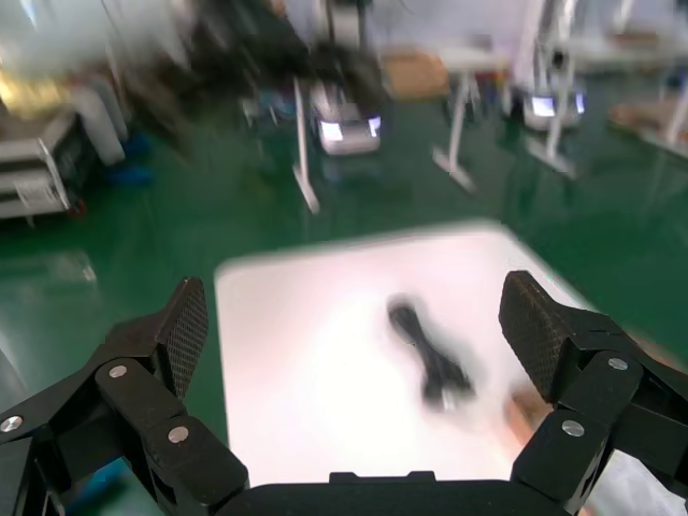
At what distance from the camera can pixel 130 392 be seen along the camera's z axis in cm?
9.0

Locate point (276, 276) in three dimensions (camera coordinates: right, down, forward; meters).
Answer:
(-0.106, 0.029, 0.733)

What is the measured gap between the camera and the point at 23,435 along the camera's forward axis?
0.081 m

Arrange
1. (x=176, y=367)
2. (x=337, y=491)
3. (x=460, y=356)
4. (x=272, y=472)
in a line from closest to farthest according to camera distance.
(x=337, y=491)
(x=176, y=367)
(x=272, y=472)
(x=460, y=356)

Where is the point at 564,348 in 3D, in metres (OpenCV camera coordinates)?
(0.054, 0.022, 0.116)

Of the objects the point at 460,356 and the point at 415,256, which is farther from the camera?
the point at 415,256

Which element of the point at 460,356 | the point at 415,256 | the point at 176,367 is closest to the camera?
the point at 176,367

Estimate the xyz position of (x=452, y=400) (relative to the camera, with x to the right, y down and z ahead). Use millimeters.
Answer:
(129, 171, 565)

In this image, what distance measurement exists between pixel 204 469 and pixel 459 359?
0.580 meters

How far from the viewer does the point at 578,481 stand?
72 millimetres

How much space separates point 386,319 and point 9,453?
0.604 m

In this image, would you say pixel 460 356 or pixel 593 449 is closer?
pixel 593 449

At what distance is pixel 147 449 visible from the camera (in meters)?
0.080

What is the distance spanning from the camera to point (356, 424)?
0.544 metres

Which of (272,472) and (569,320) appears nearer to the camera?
(569,320)

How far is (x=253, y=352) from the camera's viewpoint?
0.616 m

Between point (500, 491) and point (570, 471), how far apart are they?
0.042ft

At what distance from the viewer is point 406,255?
30.95 inches

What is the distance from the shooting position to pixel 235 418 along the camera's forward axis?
544mm

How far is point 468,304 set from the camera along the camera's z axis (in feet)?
2.293

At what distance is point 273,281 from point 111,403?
0.639m

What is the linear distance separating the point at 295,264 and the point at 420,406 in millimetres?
308
